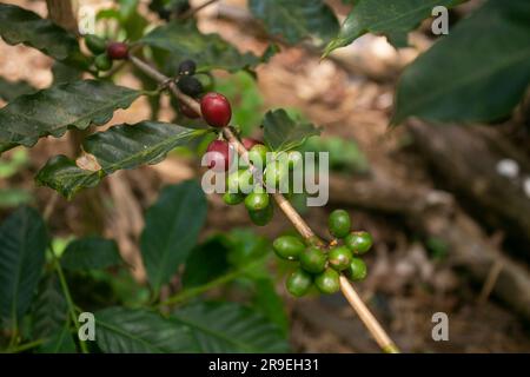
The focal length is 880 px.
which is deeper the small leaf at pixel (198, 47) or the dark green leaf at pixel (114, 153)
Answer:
The small leaf.
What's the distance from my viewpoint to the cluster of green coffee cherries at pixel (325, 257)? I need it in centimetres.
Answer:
37.7 centimetres.
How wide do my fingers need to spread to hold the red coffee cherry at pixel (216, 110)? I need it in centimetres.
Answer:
1.4 centimetres.
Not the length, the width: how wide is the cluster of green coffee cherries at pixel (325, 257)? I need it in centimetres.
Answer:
4.2 centimetres.
